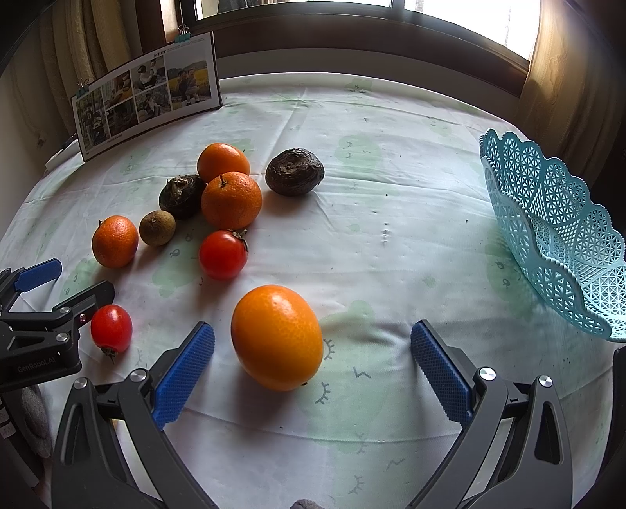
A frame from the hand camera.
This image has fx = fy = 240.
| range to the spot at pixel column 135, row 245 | 13.7 cm |
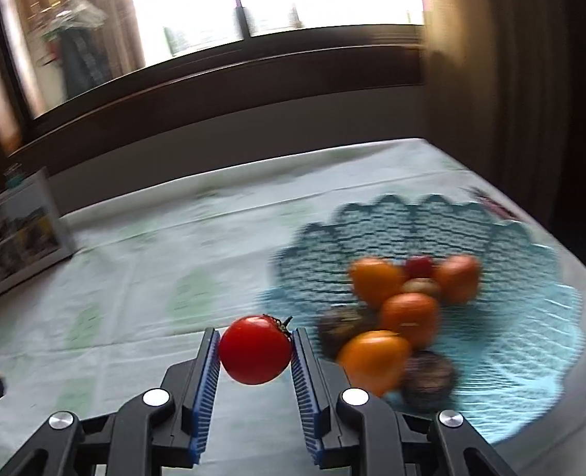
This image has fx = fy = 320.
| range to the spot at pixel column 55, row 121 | 69.4 cm |
